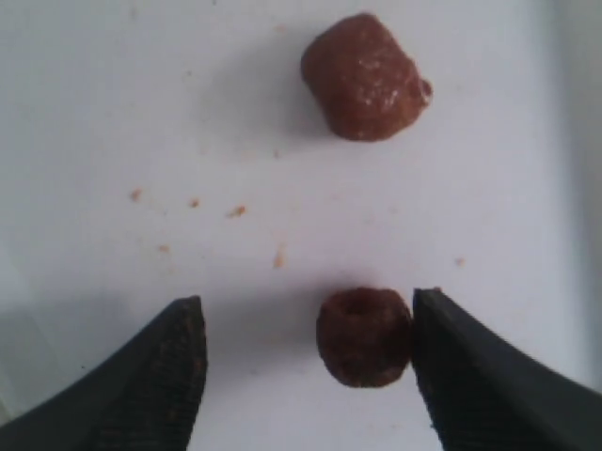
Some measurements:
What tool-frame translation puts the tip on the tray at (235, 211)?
Approximately 2.0 centimetres left, 2.4 centimetres up and 2.1 centimetres forward.
